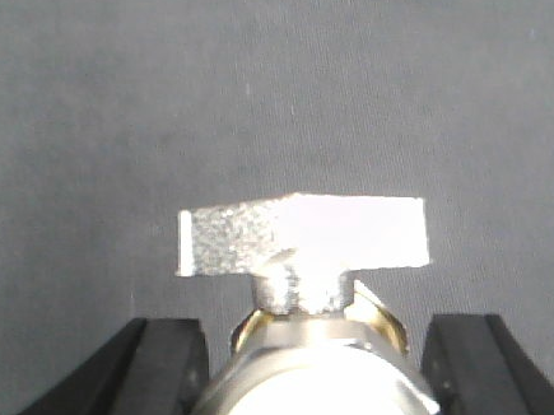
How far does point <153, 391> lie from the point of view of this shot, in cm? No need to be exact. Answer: ~9 cm
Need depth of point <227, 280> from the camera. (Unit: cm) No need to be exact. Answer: ~43 cm
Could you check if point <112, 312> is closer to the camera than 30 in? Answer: Yes
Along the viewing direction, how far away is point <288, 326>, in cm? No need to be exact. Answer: ~11 cm
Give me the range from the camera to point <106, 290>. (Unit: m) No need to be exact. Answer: ~0.43 m
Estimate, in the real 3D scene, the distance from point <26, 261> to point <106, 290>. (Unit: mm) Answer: ~60 mm
